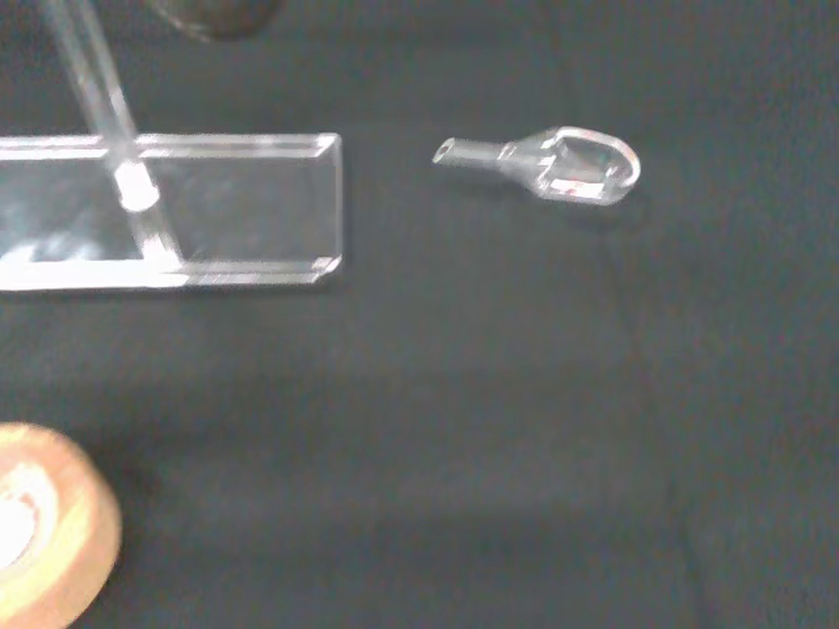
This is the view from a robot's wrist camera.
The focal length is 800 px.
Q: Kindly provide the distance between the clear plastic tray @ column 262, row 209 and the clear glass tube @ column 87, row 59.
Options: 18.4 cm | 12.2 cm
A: 12.2 cm
